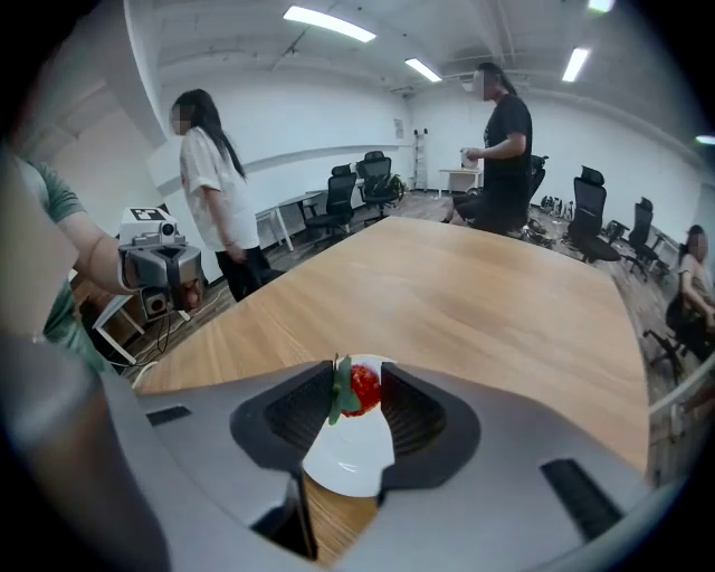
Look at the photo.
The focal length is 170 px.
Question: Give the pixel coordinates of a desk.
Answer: (480, 301)

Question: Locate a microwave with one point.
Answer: no microwave in this image

